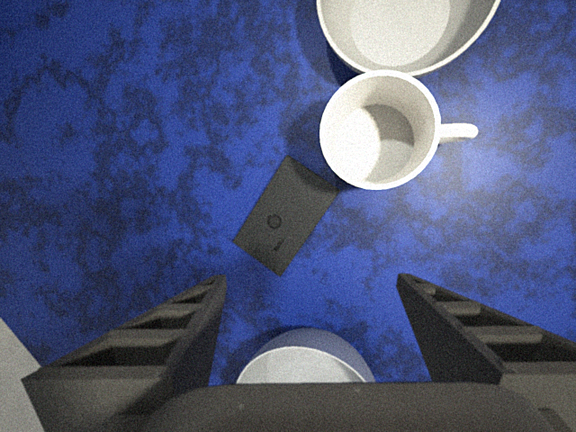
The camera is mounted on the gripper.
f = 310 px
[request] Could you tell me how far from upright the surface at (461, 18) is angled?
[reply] Around 37 deg
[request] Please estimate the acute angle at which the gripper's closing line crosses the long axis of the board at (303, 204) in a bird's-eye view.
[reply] Around 56 deg
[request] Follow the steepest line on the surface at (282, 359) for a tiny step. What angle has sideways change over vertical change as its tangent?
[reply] Around 90 deg
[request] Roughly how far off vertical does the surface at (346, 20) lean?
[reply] Around 45 deg
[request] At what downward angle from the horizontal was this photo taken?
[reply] Around 74 deg
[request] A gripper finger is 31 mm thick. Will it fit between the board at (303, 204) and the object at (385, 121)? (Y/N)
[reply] N
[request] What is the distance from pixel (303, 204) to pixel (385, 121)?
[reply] Around 123 mm
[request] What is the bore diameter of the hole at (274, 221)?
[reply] Around 18 mm
